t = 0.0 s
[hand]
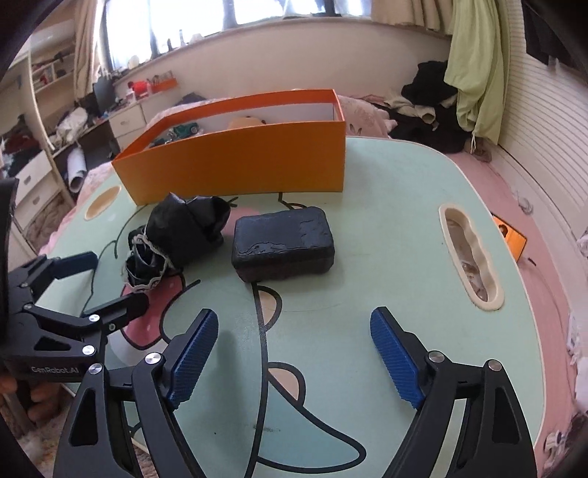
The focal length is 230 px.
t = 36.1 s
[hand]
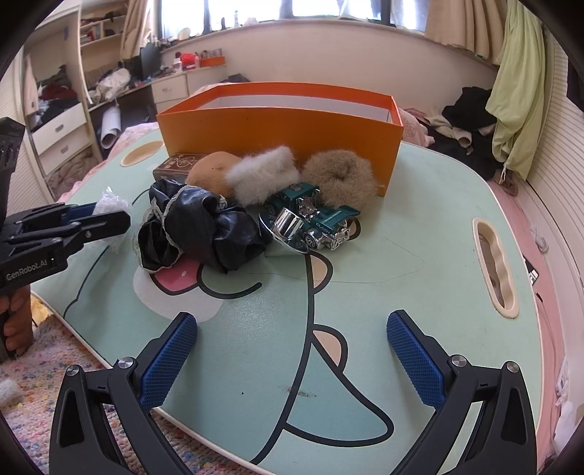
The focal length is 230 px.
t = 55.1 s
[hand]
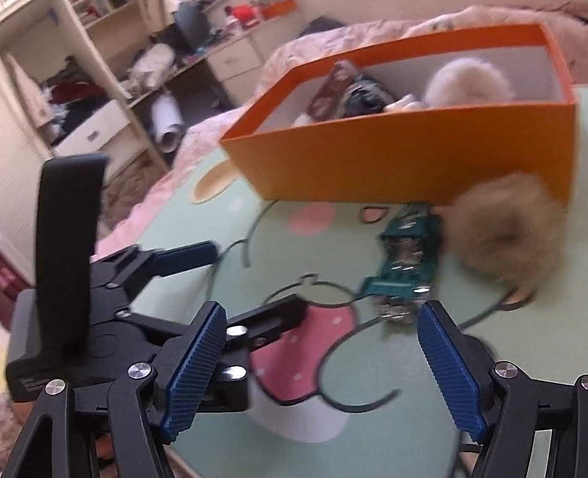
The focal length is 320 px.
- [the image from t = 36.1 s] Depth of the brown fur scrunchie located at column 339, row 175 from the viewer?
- 5.8 inches
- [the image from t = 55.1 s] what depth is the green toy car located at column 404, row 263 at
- 5.5 inches
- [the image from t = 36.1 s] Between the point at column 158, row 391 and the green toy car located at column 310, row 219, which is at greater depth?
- the green toy car located at column 310, row 219
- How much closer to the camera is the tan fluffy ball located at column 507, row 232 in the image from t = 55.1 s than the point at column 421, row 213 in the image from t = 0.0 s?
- 2.5 inches
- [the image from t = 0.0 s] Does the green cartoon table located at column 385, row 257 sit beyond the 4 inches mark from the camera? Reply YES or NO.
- YES
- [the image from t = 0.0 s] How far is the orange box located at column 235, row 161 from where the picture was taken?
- 6.8 inches
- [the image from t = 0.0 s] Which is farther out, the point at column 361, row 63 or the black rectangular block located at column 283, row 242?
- the point at column 361, row 63
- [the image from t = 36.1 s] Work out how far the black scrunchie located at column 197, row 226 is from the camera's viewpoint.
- 4.2 inches
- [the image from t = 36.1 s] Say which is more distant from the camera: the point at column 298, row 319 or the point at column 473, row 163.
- the point at column 473, row 163
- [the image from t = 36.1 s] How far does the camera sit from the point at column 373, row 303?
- 4.7 inches
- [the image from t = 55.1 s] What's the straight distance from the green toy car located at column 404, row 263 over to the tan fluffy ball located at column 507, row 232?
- 1.9 inches
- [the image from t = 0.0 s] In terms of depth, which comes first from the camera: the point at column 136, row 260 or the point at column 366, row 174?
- the point at column 136, row 260
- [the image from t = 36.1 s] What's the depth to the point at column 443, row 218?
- 6.5 inches
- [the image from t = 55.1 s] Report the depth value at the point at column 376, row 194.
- 7.4 inches
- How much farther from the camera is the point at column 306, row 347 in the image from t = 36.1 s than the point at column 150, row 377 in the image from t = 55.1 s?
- 1.3 inches
